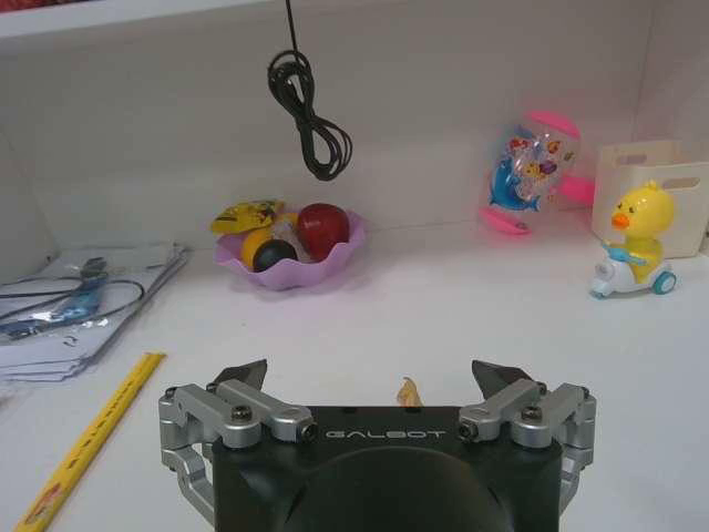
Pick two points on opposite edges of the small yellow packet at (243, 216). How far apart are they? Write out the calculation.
Physical size ≈ 10.5 cm
Endpoints: (212, 223), (281, 209)
Apparent size = √((281 − 212)² + (223 − 209)²) = 70 px
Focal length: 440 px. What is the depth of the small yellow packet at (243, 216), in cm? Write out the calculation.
Distance from the camera = focal length × physical size / apparent size = 440 × 10.5 / 70 = 66.0 cm
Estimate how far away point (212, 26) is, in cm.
55.0
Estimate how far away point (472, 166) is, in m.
0.683
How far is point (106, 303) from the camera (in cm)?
56.5
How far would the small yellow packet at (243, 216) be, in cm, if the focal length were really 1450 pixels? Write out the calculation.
Distance from the camera = focal length × physical size / apparent size = 1450 × 10.5 / 70 = 217.5 cm
